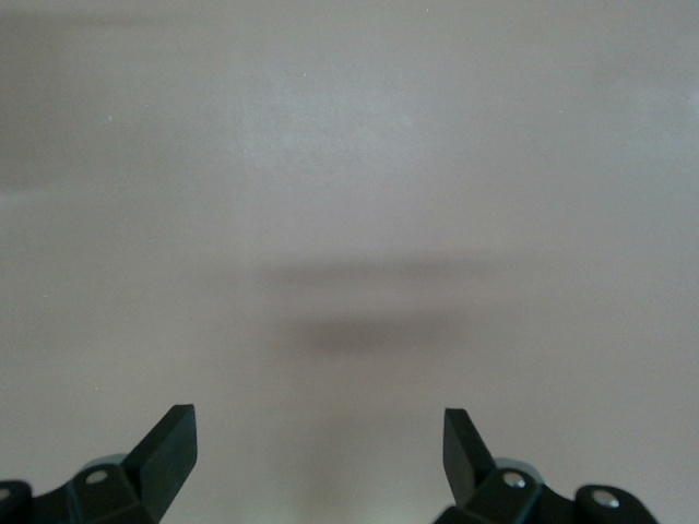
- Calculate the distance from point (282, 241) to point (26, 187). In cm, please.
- approx. 32.3 cm
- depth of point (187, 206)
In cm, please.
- approx. 52.7 cm
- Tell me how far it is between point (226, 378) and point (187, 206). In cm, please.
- approx. 23.2 cm
